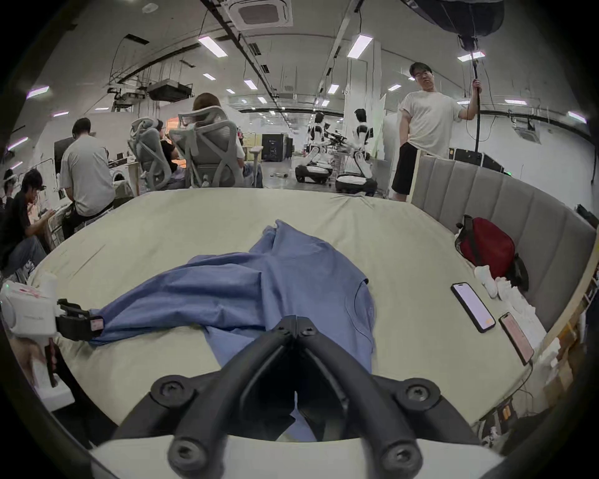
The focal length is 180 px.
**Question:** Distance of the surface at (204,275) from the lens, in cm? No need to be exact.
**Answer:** Close to 28 centimeters.

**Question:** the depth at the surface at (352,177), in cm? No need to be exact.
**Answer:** Roughly 277 centimeters.

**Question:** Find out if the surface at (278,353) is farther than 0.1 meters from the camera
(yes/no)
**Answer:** no

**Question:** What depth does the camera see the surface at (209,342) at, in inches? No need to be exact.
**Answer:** 8 inches or so.

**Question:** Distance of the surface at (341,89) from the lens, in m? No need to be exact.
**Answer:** Approximately 4.84 meters.

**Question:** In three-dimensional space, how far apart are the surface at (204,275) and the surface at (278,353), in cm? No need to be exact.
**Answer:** Somewhere around 26 centimeters.

